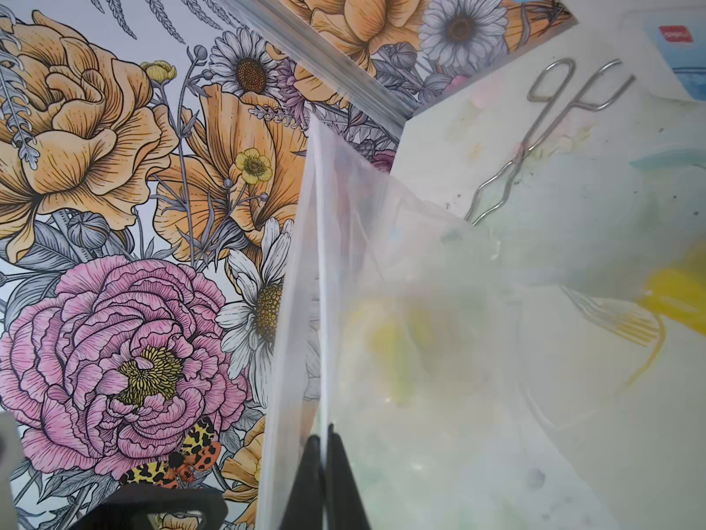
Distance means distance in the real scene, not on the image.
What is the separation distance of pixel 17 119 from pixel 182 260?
0.26 meters

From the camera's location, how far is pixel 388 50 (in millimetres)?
546

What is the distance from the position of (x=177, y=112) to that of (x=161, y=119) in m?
0.03

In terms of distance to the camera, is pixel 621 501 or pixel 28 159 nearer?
pixel 621 501

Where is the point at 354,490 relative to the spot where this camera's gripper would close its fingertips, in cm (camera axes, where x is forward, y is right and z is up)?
(-2.5, 0.9, 0.5)

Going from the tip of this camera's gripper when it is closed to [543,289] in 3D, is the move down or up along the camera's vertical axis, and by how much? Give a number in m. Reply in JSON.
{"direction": "up", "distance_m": 0.031}

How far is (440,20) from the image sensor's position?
48.3 cm

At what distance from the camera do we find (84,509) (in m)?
0.40

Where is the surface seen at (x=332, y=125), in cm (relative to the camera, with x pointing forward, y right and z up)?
(59.7, -4.5, 25.6)

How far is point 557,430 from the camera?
263 millimetres

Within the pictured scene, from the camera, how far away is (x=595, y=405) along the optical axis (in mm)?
251

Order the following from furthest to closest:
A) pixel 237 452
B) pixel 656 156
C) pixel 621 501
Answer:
pixel 237 452
pixel 656 156
pixel 621 501

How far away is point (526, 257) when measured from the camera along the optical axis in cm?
33.9

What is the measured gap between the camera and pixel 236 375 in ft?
1.69

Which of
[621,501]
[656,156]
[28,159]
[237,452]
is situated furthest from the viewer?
[237,452]

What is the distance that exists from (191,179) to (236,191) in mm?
72

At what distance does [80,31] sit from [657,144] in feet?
2.22

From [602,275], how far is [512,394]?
4.95 inches

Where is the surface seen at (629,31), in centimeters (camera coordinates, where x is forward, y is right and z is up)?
(22.4, 18.2, 14.5)

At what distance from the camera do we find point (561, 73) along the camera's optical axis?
0.39 meters

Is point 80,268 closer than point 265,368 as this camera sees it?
Yes

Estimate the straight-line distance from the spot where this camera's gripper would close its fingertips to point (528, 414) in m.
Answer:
0.26

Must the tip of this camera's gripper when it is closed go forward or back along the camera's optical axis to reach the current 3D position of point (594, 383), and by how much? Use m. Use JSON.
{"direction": "forward", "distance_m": 0.164}

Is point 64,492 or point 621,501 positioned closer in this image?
point 621,501

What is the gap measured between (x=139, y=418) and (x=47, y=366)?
0.15 metres

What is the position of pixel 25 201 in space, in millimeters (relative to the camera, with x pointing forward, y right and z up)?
(361, -444, 81)

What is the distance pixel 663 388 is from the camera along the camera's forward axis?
0.747 ft
